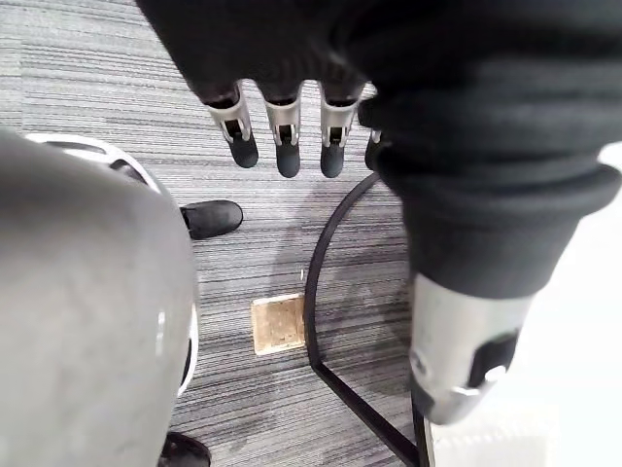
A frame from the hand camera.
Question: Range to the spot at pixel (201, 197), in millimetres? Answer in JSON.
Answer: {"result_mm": 586}

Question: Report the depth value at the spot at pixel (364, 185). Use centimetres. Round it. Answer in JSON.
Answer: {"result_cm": 70}

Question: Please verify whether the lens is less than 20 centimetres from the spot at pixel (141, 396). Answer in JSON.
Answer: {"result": true}

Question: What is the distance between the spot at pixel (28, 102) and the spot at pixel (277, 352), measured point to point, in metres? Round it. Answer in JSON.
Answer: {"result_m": 0.63}

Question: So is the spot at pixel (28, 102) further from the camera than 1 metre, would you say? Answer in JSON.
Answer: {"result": false}

